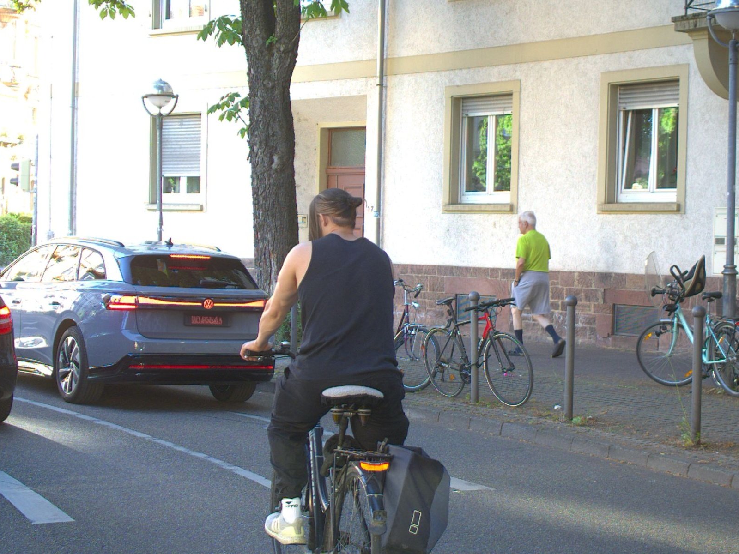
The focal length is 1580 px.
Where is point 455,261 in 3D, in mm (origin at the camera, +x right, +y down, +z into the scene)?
(1243, -222, 22815)

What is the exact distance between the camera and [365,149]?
26084 millimetres

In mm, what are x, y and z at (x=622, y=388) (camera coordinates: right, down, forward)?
(2523, 1102, 15821)

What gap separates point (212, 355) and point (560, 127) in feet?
28.5

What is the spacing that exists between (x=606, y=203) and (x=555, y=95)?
68.7 inches

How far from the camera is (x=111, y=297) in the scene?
14.1m

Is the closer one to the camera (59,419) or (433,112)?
(59,419)

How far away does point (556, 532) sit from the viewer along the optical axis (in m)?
8.59

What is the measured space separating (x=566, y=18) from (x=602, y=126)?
1612 millimetres

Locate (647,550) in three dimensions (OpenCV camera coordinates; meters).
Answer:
(1.43, 1.40, 8.19)

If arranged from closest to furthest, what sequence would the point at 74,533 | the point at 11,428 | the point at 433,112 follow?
the point at 74,533 → the point at 11,428 → the point at 433,112

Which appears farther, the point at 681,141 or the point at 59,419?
the point at 681,141

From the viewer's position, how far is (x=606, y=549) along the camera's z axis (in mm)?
8205

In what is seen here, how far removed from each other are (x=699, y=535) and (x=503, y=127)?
46.4 feet

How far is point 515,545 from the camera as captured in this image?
8203 mm

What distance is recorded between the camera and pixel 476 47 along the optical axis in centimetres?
2253

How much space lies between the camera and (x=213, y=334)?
14.1 meters

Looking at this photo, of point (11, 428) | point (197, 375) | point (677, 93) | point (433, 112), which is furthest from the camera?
point (433, 112)

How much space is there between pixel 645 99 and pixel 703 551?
12704mm

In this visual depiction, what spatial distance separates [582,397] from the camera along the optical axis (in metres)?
15.1

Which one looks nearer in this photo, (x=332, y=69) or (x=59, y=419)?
(x=59, y=419)

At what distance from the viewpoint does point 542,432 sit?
12.8 m

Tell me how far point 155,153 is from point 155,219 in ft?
3.76
